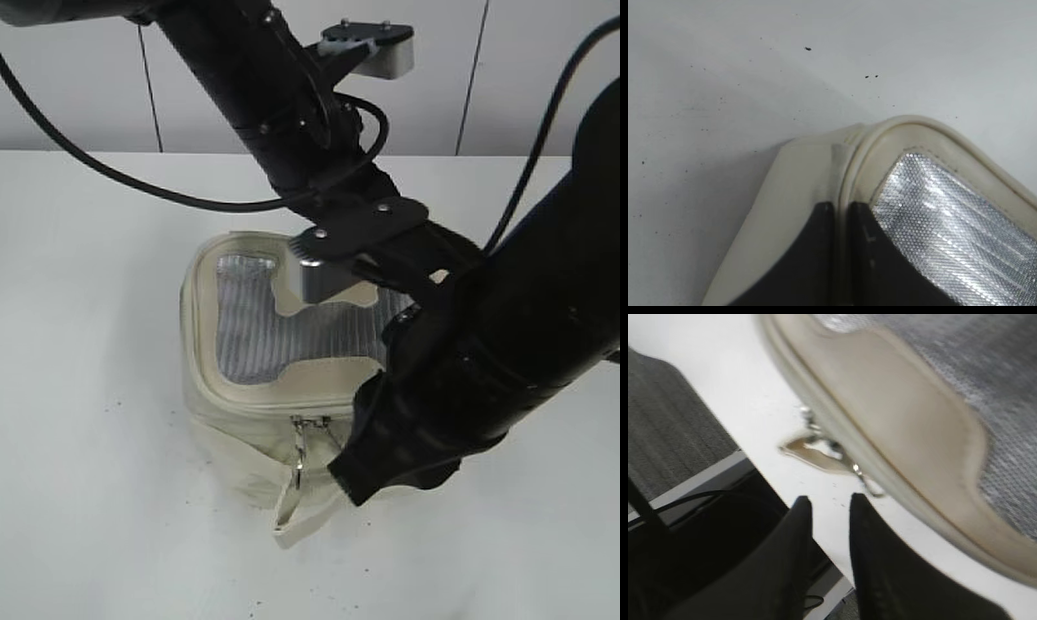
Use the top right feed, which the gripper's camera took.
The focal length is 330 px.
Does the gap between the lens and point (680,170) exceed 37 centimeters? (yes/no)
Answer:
No.
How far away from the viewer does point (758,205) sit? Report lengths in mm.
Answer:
229 millimeters.
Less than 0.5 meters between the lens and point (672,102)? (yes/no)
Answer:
Yes.
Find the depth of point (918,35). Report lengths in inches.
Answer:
11.1 inches.
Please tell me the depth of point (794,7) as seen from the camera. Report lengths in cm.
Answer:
25.2 centimeters.
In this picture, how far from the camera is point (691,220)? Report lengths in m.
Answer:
0.227 meters.
